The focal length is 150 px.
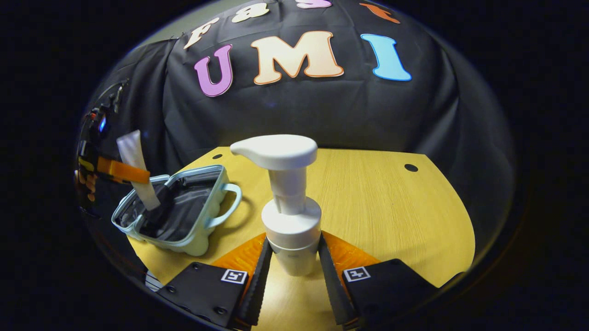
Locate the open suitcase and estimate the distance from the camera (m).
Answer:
(193, 238), 0.198 m

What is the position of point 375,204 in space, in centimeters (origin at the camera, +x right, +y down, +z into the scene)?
(18.9, 9.3, 30.5)

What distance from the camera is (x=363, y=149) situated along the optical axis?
1.997ft

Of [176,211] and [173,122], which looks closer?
[176,211]

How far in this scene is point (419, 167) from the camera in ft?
1.333

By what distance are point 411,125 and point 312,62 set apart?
52.1 centimetres

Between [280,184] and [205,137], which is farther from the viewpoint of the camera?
[205,137]

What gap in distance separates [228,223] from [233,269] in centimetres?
27.3

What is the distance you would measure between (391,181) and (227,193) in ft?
1.611

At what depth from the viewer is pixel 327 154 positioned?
574mm

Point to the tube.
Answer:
(130,149)

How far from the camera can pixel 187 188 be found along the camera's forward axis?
0.407 m

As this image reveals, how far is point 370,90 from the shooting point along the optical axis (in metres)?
0.452

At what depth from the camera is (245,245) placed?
0.106 meters

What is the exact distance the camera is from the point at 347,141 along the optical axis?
1.998 feet

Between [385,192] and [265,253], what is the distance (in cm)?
35.4

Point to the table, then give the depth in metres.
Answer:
(391,215), 0.261 metres

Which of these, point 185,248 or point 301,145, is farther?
point 185,248

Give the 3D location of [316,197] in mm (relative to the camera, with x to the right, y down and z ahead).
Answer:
(52, 78, 360)

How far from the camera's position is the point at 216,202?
1.087 feet

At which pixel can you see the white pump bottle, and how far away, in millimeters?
(291, 215), 96 millimeters
